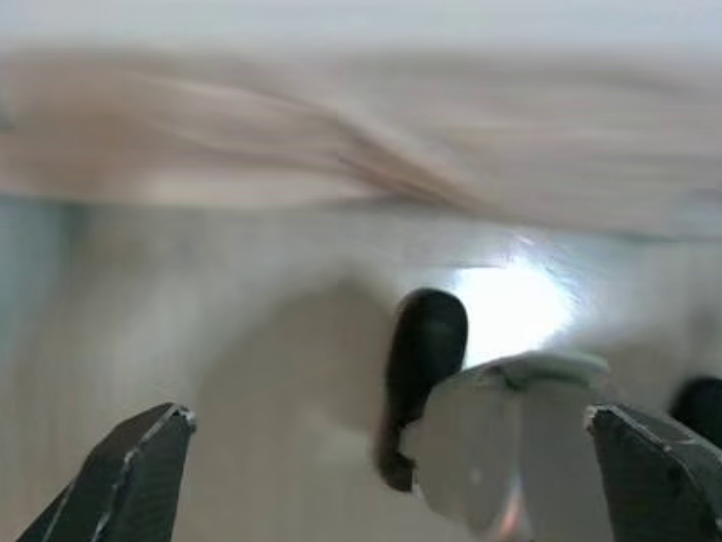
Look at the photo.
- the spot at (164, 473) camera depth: 9.4 centimetres
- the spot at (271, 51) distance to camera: 18.9 centimetres
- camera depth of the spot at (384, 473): 65.9 centimetres
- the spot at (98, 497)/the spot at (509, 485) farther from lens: the spot at (509, 485)
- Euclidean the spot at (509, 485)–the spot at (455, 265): 35.5 centimetres
